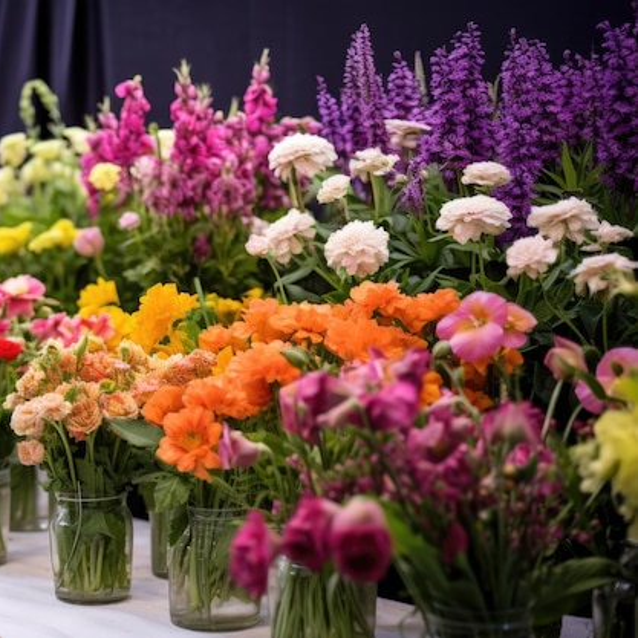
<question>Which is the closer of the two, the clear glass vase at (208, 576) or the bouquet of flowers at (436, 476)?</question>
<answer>bouquet of flowers</answer>
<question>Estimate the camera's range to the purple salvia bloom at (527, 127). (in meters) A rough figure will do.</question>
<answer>2.3</answer>
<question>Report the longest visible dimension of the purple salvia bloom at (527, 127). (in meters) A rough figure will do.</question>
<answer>0.2</answer>
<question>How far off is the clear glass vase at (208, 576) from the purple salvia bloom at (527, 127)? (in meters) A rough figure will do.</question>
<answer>0.6</answer>
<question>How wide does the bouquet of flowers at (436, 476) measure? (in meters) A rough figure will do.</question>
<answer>0.3</answer>
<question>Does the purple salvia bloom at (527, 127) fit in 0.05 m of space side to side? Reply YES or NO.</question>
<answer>NO</answer>
